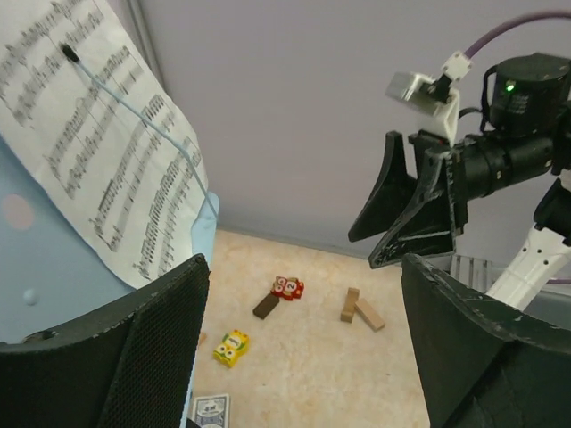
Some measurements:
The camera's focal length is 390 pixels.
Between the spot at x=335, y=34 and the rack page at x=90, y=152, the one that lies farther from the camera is the spot at x=335, y=34.
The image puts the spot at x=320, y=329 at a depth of 32.1 inches.
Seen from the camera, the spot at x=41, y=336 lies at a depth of 3.1 inches.
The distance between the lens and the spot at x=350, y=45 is 28.4 inches.
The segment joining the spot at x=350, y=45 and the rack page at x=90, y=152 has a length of 22.8 inches.
